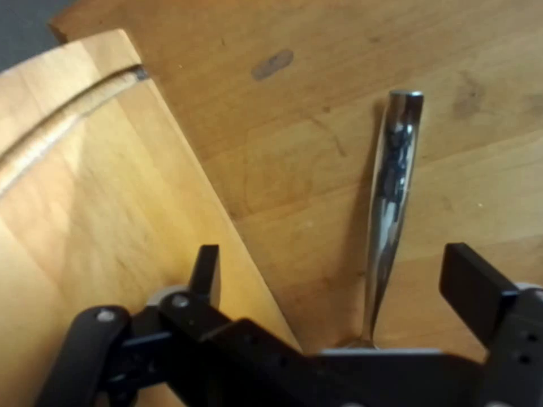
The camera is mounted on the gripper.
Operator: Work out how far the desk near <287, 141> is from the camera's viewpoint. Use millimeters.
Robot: It's 197 millimeters away.
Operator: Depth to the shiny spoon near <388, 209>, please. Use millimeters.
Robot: It's about 192 millimeters away.
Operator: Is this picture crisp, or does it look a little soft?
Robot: A little soft
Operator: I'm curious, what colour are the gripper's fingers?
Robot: Black
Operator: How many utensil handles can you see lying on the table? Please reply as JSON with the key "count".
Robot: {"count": 1}
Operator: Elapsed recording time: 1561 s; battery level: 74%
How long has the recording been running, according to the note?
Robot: 1561 s
